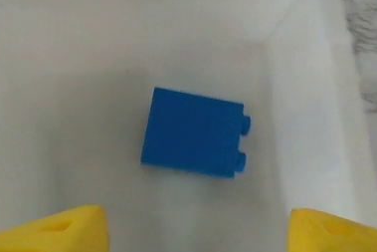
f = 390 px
To be level with the whole blue brick seen at <194, 132>, the gripper must still advance 65 mm.
Lining my fingers up with the whole blue brick seen at <194, 132> takes a sideways move of 2 mm left.
